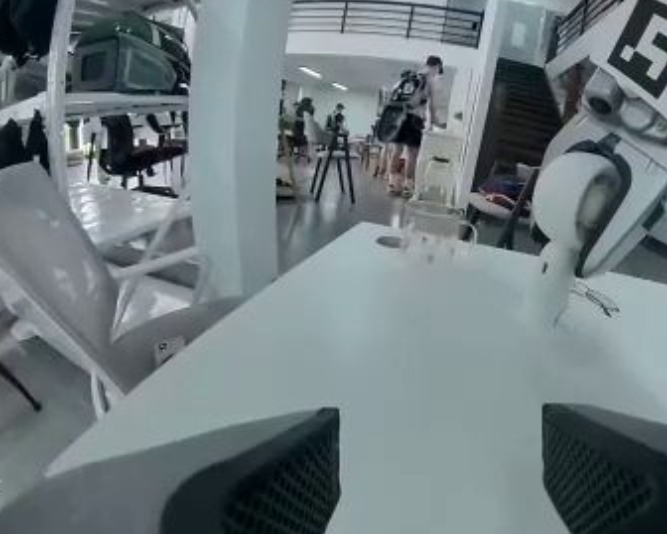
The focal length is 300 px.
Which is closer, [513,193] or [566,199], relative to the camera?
[566,199]

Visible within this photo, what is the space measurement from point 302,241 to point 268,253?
706 mm

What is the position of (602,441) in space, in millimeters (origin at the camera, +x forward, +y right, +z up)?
(45, 59, -43)

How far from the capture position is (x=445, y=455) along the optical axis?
0.545ft

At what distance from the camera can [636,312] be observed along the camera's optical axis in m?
0.294

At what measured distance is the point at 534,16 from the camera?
12.285ft

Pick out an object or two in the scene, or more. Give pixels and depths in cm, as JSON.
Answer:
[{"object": "white table", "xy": [394, 342], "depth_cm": 28.1}, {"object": "fan", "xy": [566, 249], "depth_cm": 17.5}]

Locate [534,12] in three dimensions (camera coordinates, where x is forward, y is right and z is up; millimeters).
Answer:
(3707, 3352, 4927)

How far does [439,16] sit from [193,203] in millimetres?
5889

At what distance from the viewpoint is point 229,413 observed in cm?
20.7

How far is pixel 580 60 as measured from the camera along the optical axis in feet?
8.574

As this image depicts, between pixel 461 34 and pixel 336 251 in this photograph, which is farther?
pixel 461 34

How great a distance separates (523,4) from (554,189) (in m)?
6.834

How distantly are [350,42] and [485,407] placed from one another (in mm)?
6320

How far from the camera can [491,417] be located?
188 millimetres

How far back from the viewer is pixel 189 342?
2.412 feet

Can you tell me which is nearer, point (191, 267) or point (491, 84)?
point (191, 267)

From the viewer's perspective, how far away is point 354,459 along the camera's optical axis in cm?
17.2
